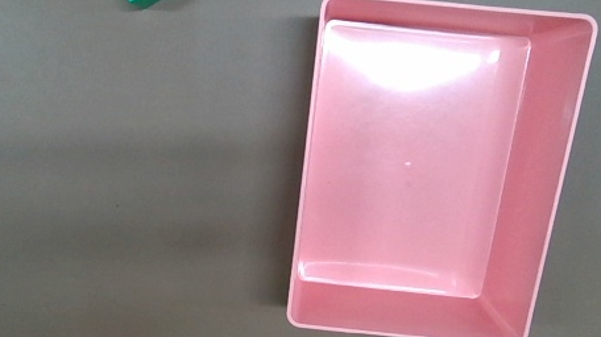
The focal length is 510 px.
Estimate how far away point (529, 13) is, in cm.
45.3
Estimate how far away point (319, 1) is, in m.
0.539
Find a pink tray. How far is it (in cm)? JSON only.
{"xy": [447, 103], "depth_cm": 55.5}
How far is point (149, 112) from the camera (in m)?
0.577
